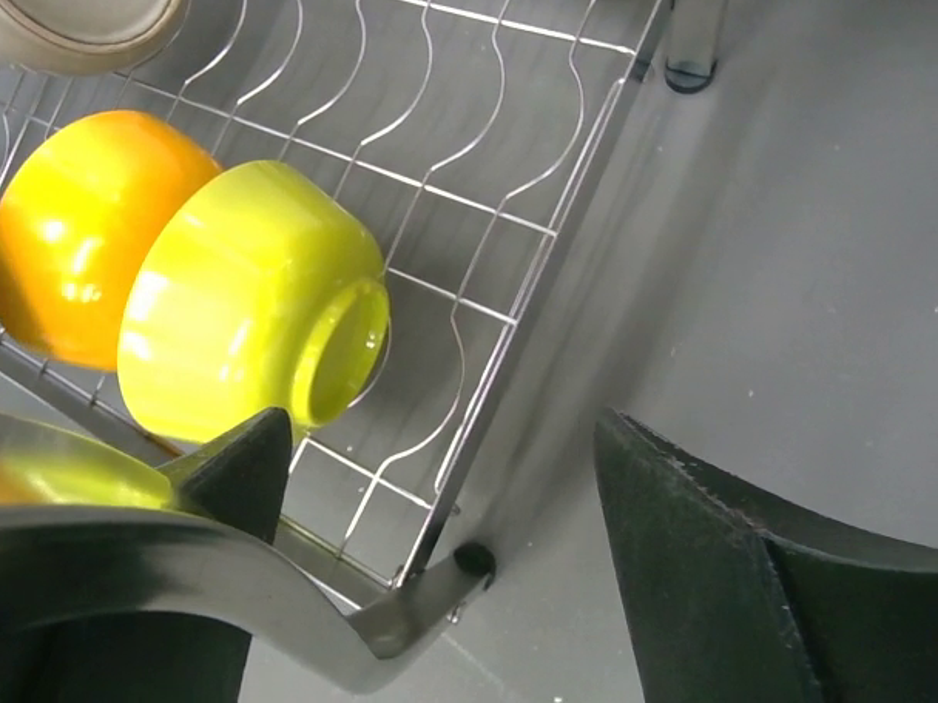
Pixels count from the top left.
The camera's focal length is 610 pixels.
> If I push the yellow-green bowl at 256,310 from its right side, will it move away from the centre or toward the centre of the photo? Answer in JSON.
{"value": "away from the centre"}
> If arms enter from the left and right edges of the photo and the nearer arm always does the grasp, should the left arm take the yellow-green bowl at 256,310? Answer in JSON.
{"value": "yes"}
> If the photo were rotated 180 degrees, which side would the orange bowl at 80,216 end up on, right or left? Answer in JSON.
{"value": "right"}
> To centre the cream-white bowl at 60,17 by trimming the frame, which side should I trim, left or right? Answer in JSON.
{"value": "right"}
